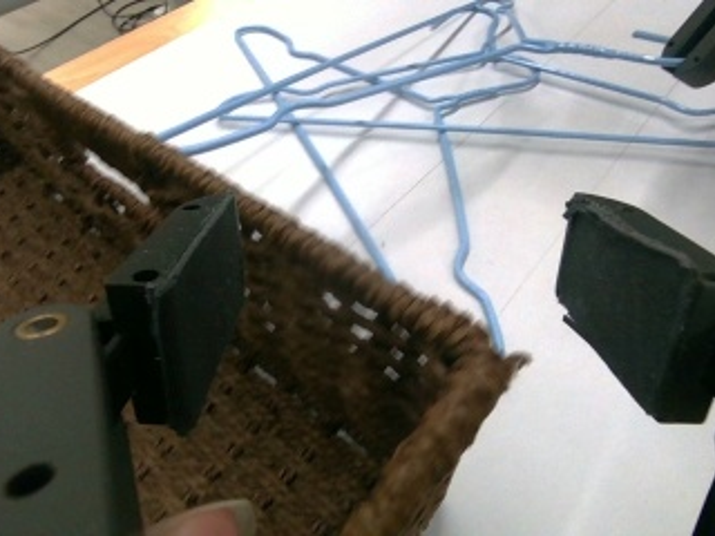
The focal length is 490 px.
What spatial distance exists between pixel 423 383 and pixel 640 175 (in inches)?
9.85

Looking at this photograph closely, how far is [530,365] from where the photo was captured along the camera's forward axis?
0.224m

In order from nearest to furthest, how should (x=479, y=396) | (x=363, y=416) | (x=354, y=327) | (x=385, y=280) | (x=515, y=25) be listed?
(x=479, y=396)
(x=385, y=280)
(x=354, y=327)
(x=363, y=416)
(x=515, y=25)

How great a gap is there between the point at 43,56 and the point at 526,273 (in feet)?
6.843

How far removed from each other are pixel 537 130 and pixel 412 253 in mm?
138

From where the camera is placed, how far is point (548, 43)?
1.295 ft

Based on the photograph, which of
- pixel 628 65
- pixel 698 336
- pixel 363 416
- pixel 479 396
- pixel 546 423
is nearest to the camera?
pixel 698 336

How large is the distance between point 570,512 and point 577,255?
0.133 m

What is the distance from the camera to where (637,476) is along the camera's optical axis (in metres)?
0.191

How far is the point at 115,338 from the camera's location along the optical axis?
0.077 m

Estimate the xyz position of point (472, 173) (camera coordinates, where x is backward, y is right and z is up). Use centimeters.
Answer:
(-31.0, 7.4, 6.1)

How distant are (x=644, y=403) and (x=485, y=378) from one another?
0.094 feet

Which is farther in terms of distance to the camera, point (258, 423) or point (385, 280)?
point (258, 423)

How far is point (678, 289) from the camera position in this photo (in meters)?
0.075

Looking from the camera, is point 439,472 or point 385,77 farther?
point 385,77

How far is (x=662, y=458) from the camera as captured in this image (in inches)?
7.65

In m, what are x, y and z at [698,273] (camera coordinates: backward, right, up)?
(-0.073, 0.052, -0.001)

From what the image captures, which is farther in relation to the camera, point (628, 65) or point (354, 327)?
point (628, 65)

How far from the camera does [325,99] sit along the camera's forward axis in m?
0.371

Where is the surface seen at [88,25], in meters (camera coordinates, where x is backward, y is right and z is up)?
(-1.890, -1.047, 0.945)

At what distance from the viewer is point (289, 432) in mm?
212

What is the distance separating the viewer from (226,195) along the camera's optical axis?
105mm

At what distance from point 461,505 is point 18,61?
0.268 m
